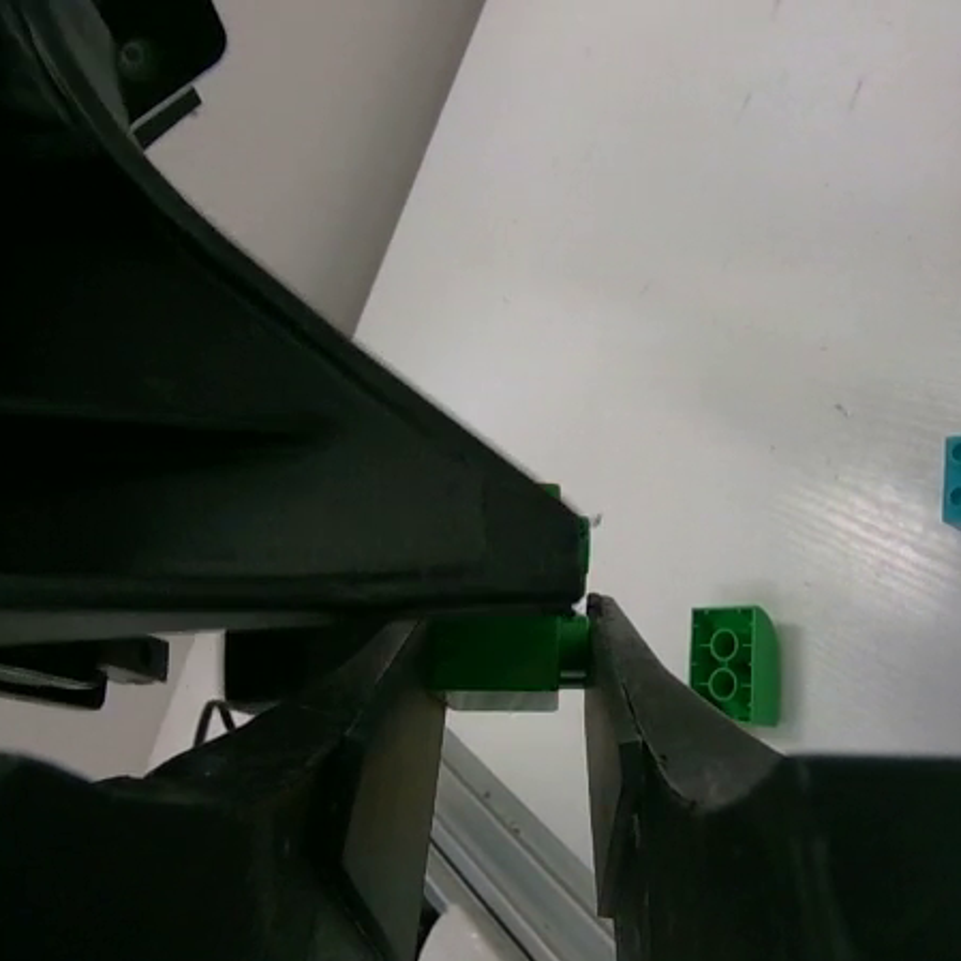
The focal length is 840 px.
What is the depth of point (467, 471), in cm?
11.4
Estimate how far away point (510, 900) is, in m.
0.43
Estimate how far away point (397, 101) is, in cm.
68.7
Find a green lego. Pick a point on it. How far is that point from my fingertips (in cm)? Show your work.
Where the fingertips would meet: at (514, 615), depth ≈ 14.9 cm
Green lego: at (735, 651), depth ≈ 34.1 cm
Forward = object depth − fingertip depth = 34.1 − 14.9 = 19.2 cm
Right of the fingertips ≈ 8.2 cm
Down from the fingertips ≈ 3.9 cm
Straight-line distance = √(forward² + right² + down²) = √(19.2² + 8.2² + 3.9²) = 21.2 cm
